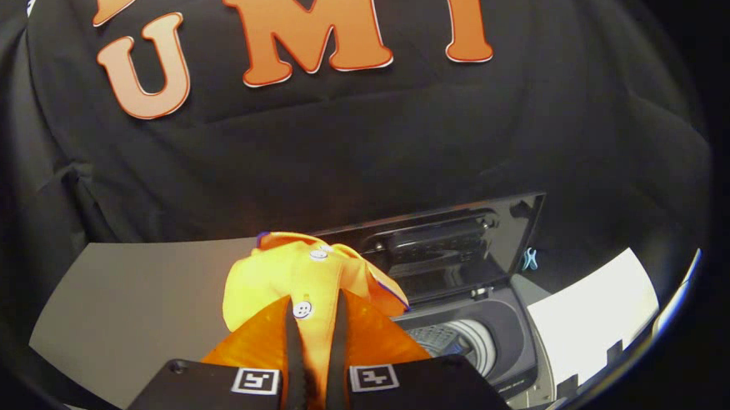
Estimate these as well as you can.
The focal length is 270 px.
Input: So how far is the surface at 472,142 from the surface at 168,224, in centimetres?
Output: Roughly 111.3 cm
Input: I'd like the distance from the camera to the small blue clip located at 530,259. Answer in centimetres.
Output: Roughly 121.7 cm
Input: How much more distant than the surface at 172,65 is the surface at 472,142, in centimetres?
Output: Roughly 32.7 cm
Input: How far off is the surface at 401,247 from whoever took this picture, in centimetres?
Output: Roughly 36.8 cm
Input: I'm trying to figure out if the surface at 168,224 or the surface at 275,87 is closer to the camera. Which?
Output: The surface at 275,87
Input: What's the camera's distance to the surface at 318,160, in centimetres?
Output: Roughly 73.9 cm
